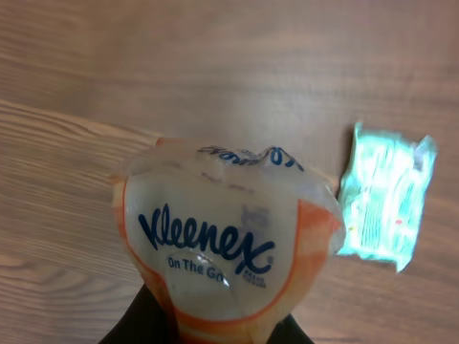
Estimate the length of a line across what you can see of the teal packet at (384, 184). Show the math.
Physical size ≈ 12.2 cm
Edges: (367, 259), (397, 133)
Size in the image = √((397 − 367)² + (259 − 133)²) = 130 px
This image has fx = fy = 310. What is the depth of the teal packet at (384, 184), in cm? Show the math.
Depth = focal length × physical size / size in the image = 310 × 12.2 / 130 = 29.1 cm
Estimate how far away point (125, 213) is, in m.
0.072
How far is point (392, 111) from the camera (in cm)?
29.4
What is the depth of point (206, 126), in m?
0.303
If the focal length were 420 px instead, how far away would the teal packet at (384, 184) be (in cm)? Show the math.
Depth = focal length × physical size / size in the image = 420 × 12.2 / 130 = 39.4 cm
